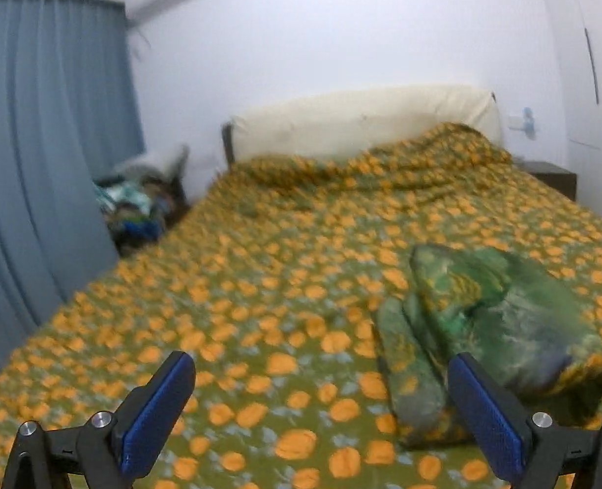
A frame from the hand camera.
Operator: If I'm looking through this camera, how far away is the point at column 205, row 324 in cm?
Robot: 57.6 centimeters.
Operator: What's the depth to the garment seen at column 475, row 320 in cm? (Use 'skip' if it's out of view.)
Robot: 25.7 centimeters.
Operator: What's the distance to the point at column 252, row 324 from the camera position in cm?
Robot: 54.9 centimeters.
